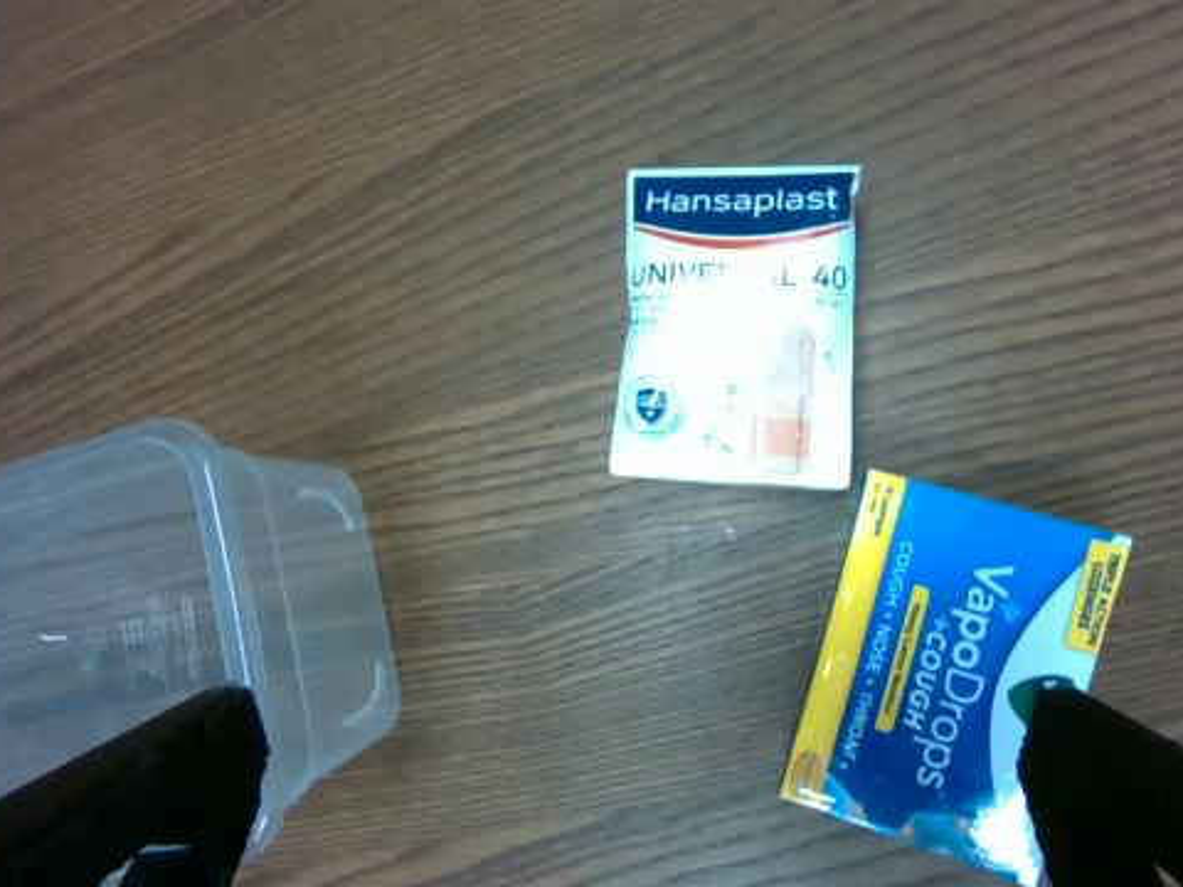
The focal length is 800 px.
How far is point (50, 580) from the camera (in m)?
0.36
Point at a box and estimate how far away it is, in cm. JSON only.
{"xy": [979, 580], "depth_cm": 24.8}
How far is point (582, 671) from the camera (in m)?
0.30
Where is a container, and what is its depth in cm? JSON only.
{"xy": [131, 570], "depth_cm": 35.2}
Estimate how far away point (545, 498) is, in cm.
31.3
